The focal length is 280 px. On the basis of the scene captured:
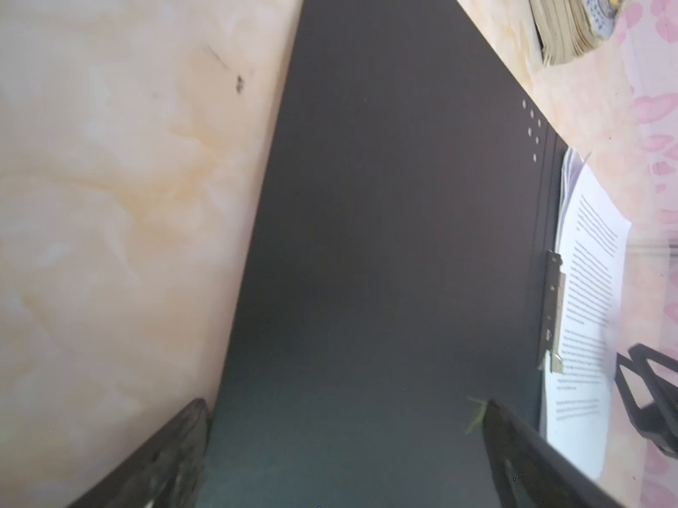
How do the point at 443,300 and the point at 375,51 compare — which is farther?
the point at 443,300

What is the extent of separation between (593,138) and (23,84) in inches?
17.87

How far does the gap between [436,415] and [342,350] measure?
0.260 feet

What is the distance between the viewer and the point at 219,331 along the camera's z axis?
9.8 cm

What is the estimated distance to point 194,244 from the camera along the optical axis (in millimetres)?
95

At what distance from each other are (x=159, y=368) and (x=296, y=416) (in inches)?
2.06

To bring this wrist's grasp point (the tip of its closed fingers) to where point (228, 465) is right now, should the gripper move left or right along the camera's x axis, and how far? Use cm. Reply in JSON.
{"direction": "left", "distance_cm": 4.0}

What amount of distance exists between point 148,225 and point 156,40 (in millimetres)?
53

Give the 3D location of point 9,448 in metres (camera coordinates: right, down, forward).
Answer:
(-0.081, 0.045, 0.073)

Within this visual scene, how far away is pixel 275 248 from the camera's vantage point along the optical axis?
109 millimetres

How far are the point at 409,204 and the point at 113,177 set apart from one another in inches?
4.76

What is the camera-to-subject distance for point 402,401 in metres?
0.146

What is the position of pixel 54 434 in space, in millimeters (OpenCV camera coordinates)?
(-74, 44, 77)

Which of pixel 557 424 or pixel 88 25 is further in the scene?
pixel 557 424

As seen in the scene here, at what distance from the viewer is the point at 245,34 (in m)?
0.102

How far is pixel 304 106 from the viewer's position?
0.374ft

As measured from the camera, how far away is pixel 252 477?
0.103m

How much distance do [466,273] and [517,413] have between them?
0.126 m

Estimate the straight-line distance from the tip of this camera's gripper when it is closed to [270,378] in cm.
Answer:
3.1

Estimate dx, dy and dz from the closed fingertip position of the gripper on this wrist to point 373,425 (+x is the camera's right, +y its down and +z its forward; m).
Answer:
(0.014, 0.025, 0.040)

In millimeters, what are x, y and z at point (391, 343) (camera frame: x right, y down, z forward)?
(26, 42, 141)

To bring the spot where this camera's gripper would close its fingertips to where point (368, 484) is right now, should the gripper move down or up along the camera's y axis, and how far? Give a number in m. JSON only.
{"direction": "down", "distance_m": 0.050}

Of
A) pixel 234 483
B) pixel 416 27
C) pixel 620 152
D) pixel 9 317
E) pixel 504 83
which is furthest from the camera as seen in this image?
pixel 620 152

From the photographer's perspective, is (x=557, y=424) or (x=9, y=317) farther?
(x=557, y=424)

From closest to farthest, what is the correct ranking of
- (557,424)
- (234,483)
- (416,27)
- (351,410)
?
(234,483) → (351,410) → (416,27) → (557,424)

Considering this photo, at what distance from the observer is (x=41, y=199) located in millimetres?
75

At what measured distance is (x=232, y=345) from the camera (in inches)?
3.96
